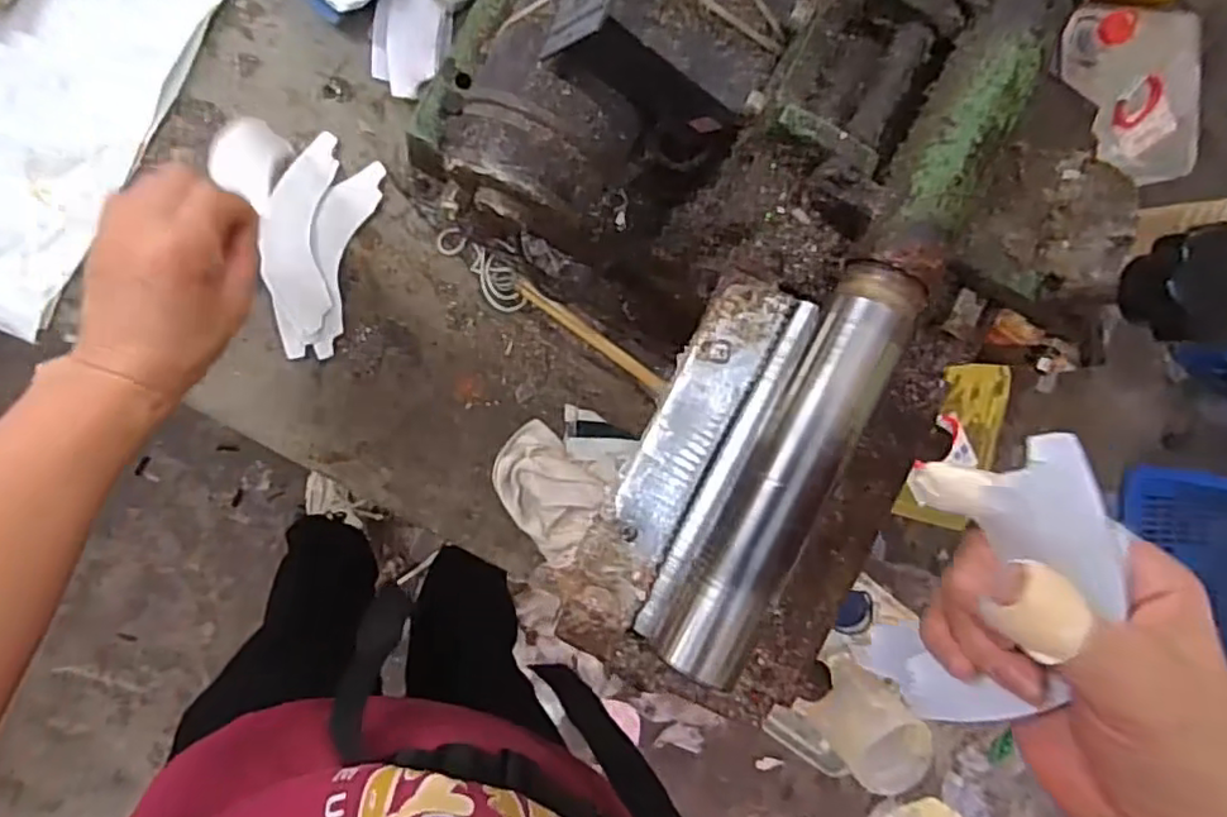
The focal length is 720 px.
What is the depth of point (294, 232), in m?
0.491
